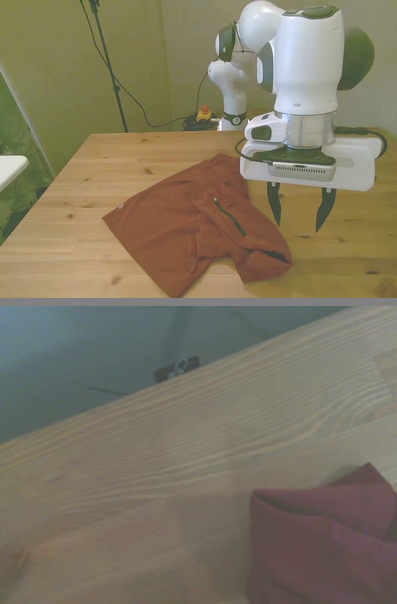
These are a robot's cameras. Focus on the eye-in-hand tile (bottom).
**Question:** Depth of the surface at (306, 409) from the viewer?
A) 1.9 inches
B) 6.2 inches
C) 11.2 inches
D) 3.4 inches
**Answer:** C

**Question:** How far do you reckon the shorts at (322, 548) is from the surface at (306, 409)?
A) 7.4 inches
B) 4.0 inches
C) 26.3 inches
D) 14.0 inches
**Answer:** B

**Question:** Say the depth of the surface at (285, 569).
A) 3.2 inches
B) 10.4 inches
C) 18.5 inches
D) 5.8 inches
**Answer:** B

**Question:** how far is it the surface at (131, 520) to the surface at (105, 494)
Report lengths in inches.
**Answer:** 1.2 inches

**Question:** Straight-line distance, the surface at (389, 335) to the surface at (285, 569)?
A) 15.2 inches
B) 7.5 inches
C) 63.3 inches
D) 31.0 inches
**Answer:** B

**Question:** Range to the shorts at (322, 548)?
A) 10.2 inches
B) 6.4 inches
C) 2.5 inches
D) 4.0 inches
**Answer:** A

